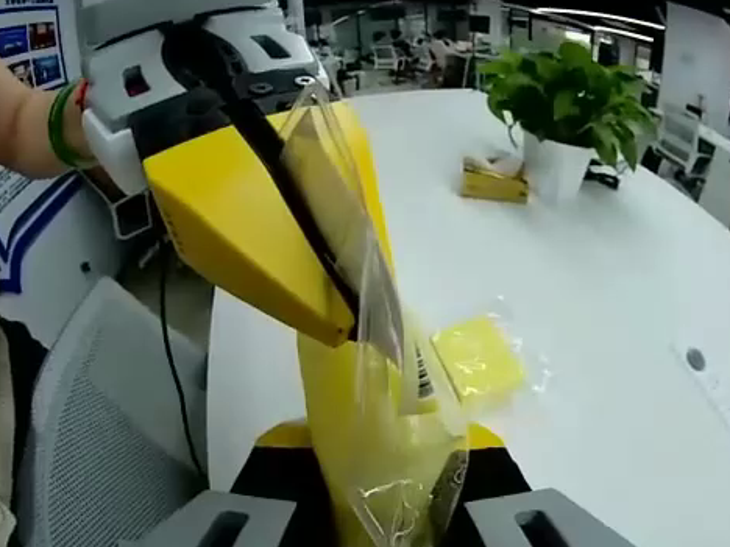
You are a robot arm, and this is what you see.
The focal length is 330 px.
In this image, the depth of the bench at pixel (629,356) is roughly 303 millimeters.
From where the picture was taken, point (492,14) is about 3858 millimeters away.
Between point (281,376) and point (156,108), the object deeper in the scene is point (281,376).
